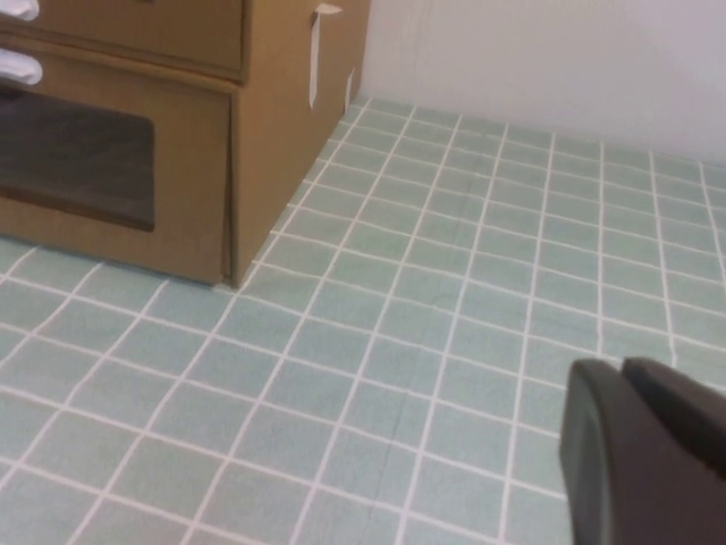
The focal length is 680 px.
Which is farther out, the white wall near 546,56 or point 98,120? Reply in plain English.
Of the white wall near 546,56 and point 98,120, the one sitting further away is the white wall near 546,56.
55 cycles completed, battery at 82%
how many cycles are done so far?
55 cycles have been completed so far.
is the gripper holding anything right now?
no, nothing visible
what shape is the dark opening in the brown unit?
rectangle with rounded corners
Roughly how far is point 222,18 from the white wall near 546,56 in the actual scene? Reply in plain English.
distance from point 222,18 to the white wall near 546,56 is roughly 0.487 meters
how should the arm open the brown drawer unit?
pull gently by the white handle
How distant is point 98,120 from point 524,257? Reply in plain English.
The straight-line distance between point 524,257 and point 98,120 is 0.355 meters.
